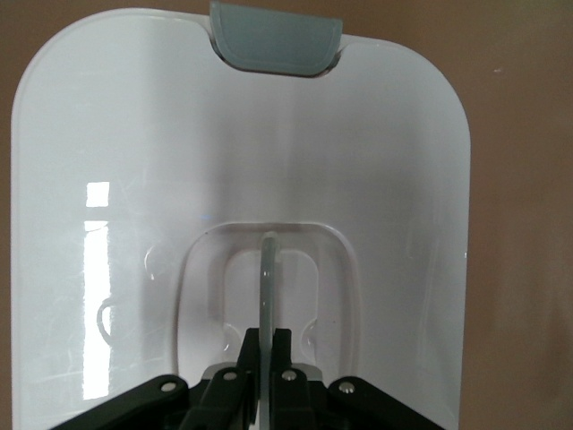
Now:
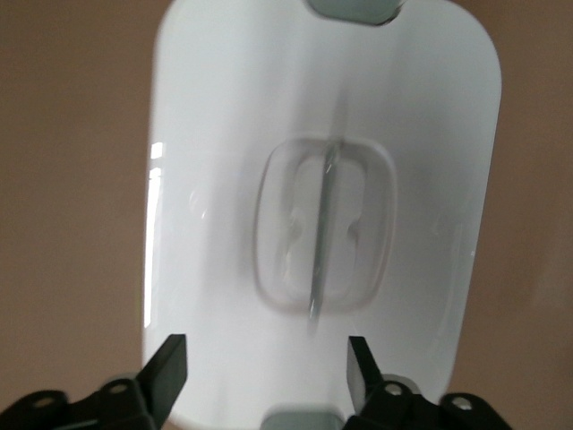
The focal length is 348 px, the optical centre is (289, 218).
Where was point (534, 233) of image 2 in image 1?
[483, 258]
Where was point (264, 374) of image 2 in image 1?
out of view
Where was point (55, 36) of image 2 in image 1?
out of view
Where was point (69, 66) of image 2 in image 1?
out of view
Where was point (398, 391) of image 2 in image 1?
on the gripper
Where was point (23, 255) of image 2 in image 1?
out of view
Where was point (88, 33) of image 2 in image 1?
out of view
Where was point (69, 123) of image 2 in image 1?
out of view
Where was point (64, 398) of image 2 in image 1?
on the gripper
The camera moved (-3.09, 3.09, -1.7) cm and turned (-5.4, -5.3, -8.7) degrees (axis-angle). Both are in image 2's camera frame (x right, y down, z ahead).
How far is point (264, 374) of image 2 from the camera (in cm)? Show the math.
Same point in image 1: out of view, so can't triangulate
Estimated depth: about 26.5 cm
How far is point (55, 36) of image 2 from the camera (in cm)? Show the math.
Same point in image 1: out of view, so can't triangulate
Estimated depth: about 33.1 cm
